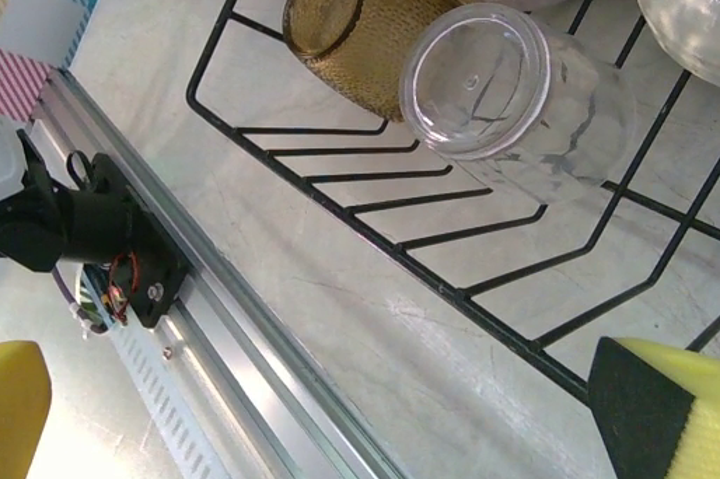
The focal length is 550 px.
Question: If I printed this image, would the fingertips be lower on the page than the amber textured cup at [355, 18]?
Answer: yes

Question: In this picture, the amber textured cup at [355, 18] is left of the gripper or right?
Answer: right

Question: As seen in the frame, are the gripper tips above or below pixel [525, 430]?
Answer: above

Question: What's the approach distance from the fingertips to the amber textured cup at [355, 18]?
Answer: 17.3 cm

